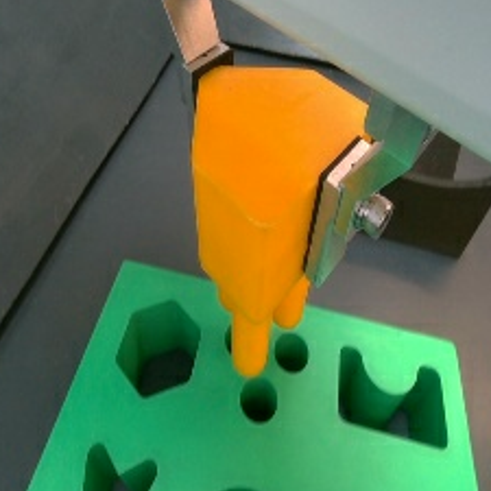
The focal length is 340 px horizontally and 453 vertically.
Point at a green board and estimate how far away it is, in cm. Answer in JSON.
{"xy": [354, 435], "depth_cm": 18.9}
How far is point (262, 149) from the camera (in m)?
0.117
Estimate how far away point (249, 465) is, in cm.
18.1
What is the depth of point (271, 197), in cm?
10.8
